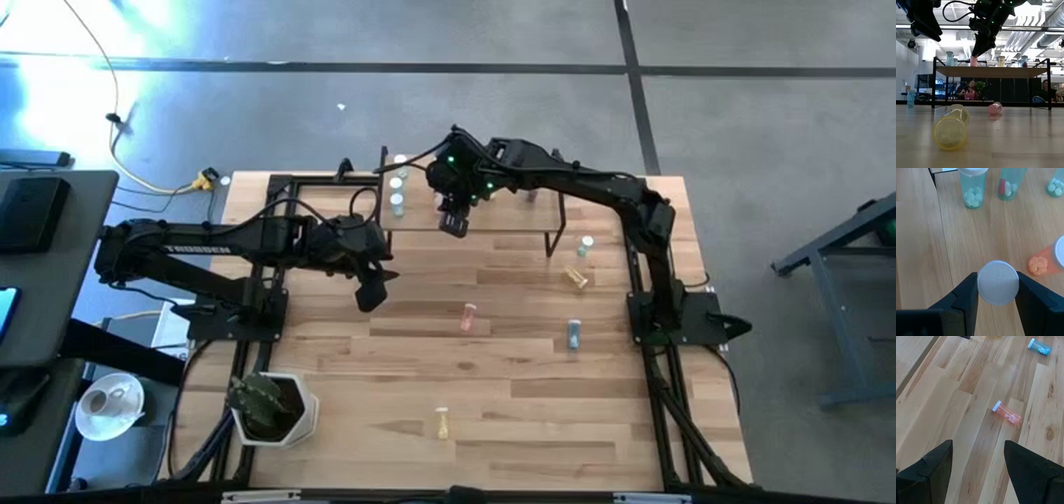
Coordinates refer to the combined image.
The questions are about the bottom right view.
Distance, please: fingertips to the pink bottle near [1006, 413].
roughly 9.6 in
